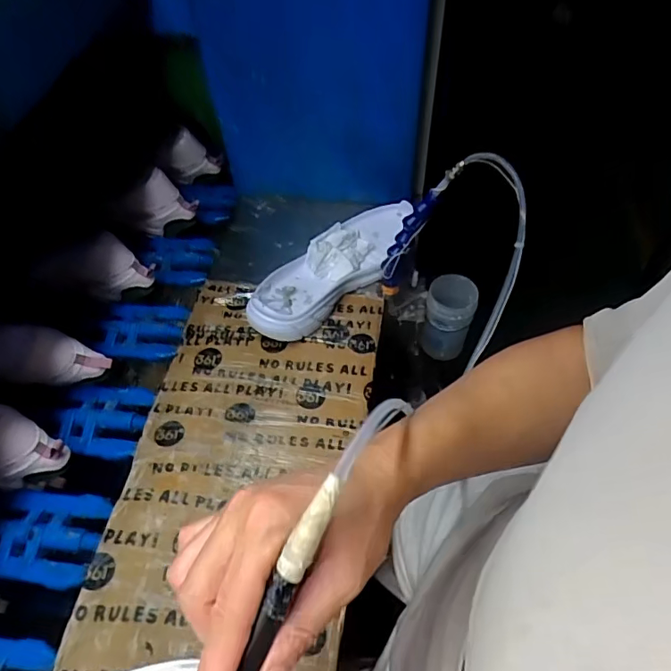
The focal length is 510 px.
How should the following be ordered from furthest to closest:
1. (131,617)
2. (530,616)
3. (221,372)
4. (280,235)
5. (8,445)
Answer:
(280,235) > (221,372) > (8,445) > (131,617) > (530,616)

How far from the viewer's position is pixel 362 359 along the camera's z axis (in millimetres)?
626

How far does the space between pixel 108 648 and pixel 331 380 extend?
13.16 inches

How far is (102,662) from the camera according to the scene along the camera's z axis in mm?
441

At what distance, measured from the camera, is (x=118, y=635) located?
1.492 feet

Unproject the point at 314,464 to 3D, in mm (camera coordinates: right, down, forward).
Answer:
(-23, 139, 556)

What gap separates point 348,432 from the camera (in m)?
0.574

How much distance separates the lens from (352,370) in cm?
62.0

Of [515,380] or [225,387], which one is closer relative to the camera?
[515,380]

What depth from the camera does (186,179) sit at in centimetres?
90.5

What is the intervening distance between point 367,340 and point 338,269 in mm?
106

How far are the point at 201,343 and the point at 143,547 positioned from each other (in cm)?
25.1

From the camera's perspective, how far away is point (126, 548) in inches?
19.60

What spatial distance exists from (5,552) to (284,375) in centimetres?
34.5

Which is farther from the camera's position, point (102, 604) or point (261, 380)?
point (261, 380)

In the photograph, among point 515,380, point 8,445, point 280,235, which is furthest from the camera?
point 280,235

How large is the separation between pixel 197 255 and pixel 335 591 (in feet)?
2.115

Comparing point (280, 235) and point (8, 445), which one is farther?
point (280, 235)

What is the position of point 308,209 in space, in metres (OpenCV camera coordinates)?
(-0.043, -0.201, 0.819)

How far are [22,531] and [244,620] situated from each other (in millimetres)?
436

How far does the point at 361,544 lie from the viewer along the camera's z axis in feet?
0.854

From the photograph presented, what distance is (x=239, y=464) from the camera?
0.549 meters

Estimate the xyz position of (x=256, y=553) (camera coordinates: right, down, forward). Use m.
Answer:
(-0.036, 0.100, 0.237)
